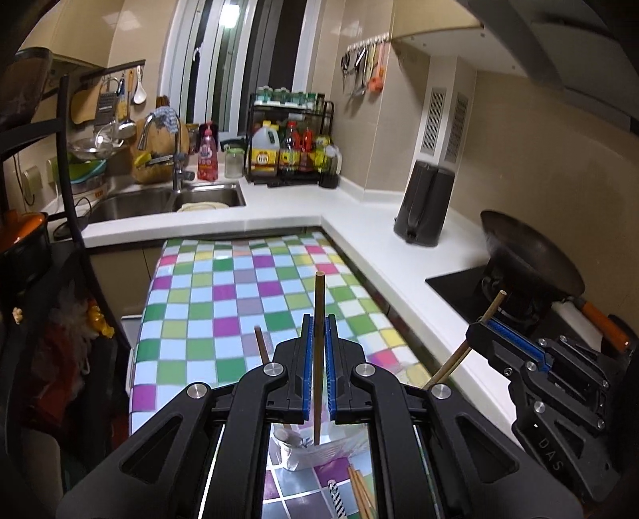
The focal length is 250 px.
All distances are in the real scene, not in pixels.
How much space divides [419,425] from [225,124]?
136.3 centimetres

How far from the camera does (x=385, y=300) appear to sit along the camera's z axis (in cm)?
55.3

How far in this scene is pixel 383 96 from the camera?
742 mm

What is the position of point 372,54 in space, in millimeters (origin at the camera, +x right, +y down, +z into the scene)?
(207, -815, 704)

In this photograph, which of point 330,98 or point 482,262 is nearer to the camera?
point 482,262

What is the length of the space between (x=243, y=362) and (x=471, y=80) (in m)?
1.20

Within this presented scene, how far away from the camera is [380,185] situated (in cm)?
94.8

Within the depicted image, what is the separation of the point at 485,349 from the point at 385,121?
90.8 centimetres

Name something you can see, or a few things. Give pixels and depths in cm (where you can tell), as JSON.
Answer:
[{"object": "white cup", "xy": [296, 451], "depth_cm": 14.1}, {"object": "brown chopstick", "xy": [318, 304]}, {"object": "white counter", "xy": [360, 224], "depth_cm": 77.4}, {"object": "checkered tablecloth", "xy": [224, 304], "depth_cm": 46.0}]

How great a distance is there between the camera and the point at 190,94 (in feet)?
3.00

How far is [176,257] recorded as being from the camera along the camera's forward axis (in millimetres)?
557

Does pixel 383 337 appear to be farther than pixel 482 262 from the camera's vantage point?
No

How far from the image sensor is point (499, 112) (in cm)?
61.9

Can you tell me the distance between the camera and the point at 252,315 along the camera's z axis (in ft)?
1.47

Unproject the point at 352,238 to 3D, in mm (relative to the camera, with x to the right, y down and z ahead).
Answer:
(90, -59, 674)

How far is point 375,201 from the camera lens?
981mm

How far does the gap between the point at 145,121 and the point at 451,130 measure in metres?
1.17

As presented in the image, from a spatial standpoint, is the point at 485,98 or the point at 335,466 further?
the point at 485,98
